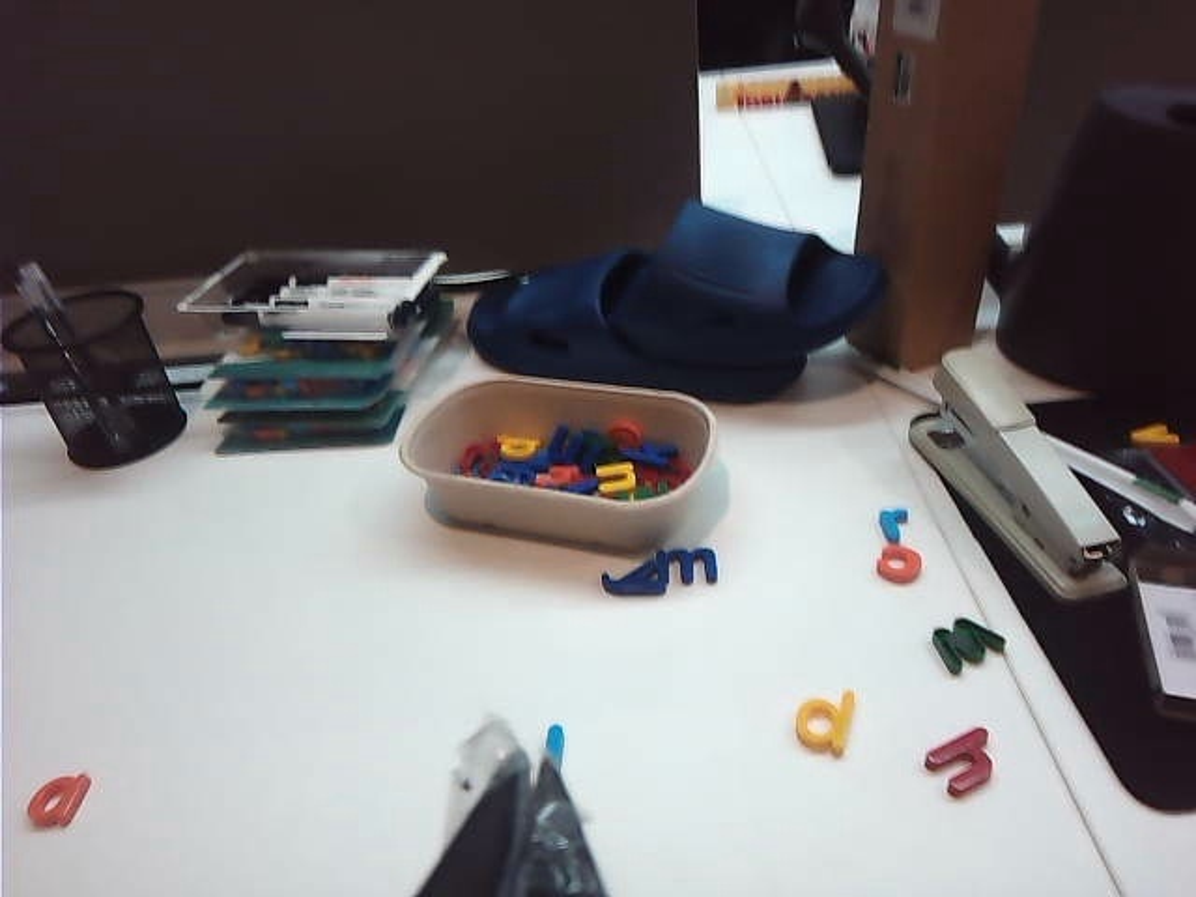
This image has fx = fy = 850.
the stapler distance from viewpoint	18.9 in
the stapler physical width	2.0 in
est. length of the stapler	5.9 in
